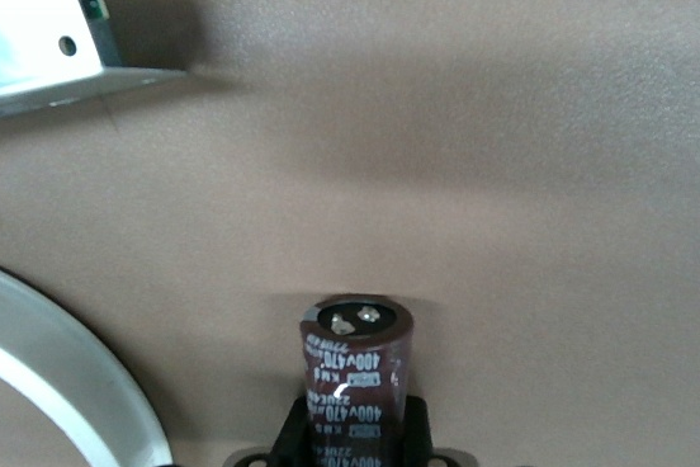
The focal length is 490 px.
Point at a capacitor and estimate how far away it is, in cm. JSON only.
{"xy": [355, 411], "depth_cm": 12.4}
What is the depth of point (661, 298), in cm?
14.5
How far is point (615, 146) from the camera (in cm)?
12.9
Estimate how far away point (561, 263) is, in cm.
14.0
